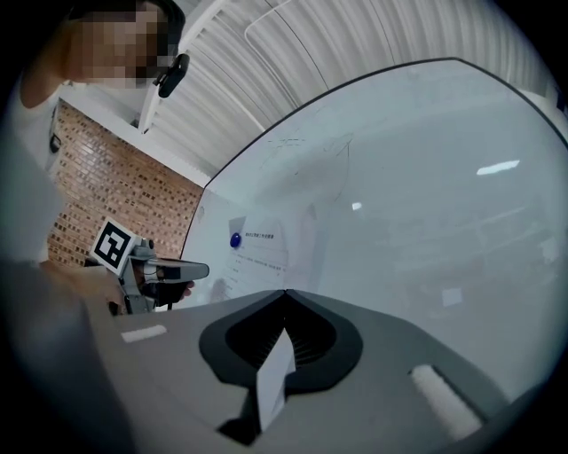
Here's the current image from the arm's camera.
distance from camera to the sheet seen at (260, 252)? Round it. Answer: Roughly 0.19 m.
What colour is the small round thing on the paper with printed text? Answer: Dark blue
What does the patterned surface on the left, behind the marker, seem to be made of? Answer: Small brown tiles or bricks
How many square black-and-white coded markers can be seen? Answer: One
